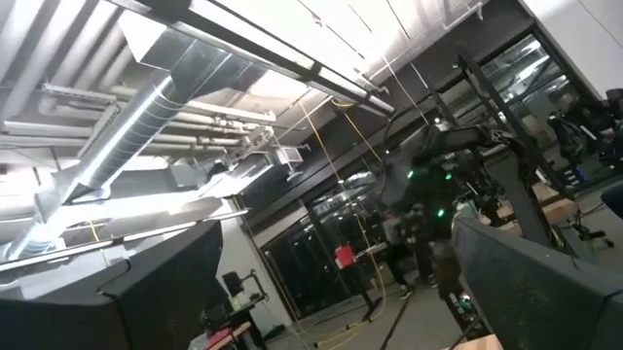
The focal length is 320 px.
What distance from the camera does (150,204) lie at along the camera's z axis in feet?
12.318

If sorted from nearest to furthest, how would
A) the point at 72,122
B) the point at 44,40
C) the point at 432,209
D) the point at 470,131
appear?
1. the point at 432,209
2. the point at 470,131
3. the point at 44,40
4. the point at 72,122

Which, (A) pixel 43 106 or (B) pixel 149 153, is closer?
(A) pixel 43 106

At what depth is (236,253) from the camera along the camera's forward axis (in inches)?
201.94

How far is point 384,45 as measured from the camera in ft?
12.803

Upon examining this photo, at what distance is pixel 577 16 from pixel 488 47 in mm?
875

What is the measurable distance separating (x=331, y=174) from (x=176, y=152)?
234.0cm

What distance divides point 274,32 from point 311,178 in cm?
349.3

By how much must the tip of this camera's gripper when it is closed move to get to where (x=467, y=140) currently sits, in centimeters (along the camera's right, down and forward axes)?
(29.2, -9.3, 50.6)

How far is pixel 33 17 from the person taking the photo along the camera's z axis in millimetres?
1724

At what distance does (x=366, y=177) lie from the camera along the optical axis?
4.825 metres

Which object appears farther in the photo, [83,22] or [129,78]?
[129,78]

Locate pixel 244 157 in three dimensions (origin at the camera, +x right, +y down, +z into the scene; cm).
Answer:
(-94.7, -29.1, 435.8)

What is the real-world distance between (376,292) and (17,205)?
454.5 cm

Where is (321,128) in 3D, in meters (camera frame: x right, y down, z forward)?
(0.134, -0.805, 5.160)

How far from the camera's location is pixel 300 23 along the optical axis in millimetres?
2883

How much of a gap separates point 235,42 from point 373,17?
2.273 m

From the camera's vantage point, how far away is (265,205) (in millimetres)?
5553

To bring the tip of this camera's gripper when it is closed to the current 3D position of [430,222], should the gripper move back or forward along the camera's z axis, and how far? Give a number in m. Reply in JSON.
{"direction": "forward", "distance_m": 0.378}

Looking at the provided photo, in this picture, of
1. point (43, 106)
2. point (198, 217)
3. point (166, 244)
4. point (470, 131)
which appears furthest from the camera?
point (198, 217)

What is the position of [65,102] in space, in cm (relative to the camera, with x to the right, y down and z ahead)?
(-184.7, -56.4, 232.4)

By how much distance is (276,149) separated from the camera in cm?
487.1

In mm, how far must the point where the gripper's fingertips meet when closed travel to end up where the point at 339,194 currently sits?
4925

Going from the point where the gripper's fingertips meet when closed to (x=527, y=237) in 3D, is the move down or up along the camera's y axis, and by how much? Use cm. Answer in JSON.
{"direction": "down", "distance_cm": 9.7}

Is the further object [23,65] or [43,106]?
[43,106]

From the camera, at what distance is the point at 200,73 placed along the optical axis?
6.808 ft

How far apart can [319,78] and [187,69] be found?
95.3 cm
